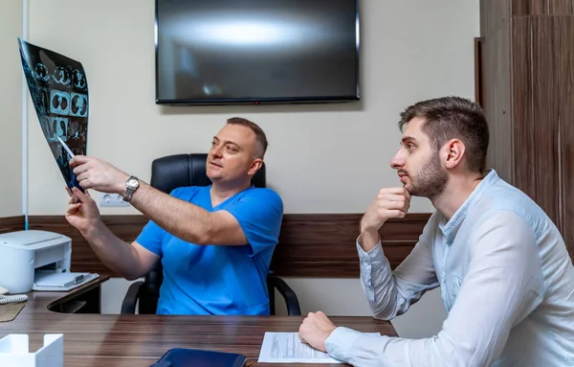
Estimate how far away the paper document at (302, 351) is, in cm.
112.6
